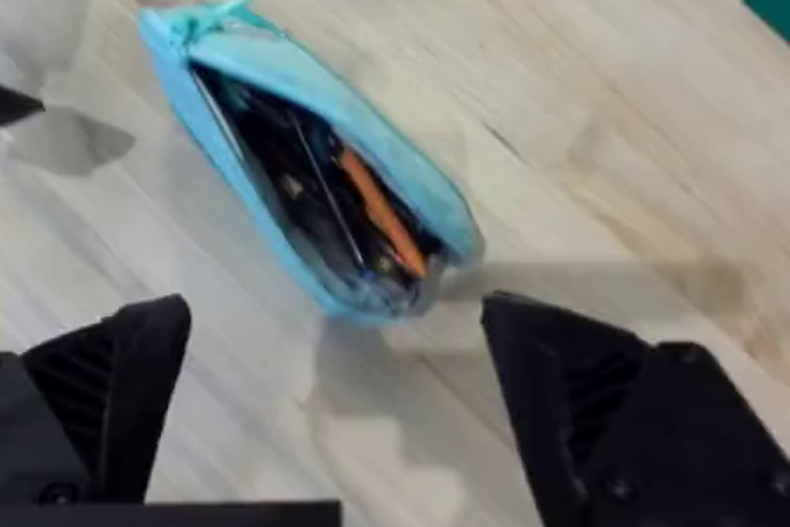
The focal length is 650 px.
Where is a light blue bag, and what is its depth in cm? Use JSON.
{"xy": [214, 36], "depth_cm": 33.9}
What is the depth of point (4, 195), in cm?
46.3
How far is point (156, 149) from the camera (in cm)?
44.1
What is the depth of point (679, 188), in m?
0.377
